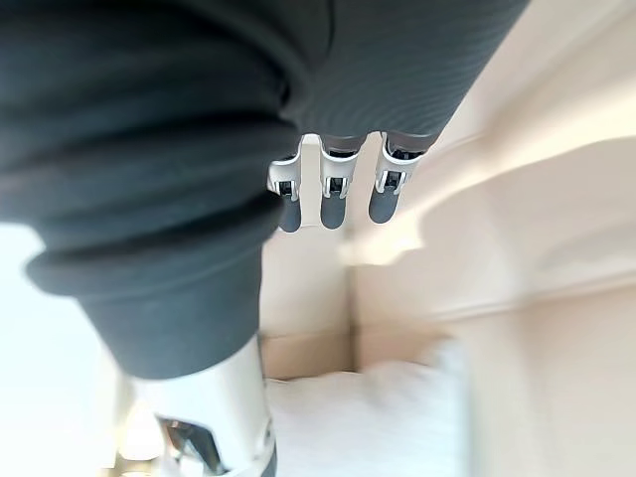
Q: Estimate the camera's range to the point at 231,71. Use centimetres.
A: 5.0 centimetres
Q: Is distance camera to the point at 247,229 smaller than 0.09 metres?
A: yes
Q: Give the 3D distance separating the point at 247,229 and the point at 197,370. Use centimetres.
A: 3.2 centimetres
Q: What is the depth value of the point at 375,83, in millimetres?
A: 73 millimetres
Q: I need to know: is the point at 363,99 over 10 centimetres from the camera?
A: no
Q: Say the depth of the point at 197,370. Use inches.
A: 2.5 inches
